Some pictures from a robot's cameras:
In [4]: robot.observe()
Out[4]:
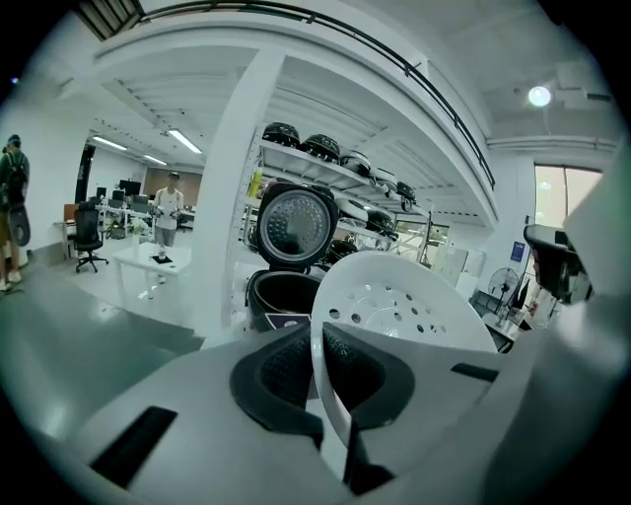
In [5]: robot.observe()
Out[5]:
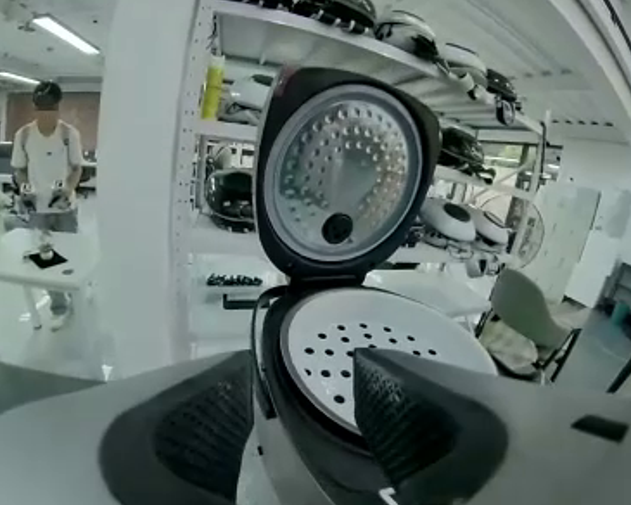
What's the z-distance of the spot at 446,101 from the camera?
134.9 cm
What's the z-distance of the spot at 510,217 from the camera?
477.6 cm
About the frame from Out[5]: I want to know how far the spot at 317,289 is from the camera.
36.0 cm
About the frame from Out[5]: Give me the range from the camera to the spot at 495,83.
111.3 cm
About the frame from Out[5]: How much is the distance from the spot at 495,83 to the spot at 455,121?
64.1 cm
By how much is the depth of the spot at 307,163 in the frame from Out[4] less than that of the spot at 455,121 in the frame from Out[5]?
62.8 cm
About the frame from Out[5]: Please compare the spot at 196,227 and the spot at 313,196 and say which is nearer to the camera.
the spot at 313,196
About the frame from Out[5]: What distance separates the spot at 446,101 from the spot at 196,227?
157.0 cm
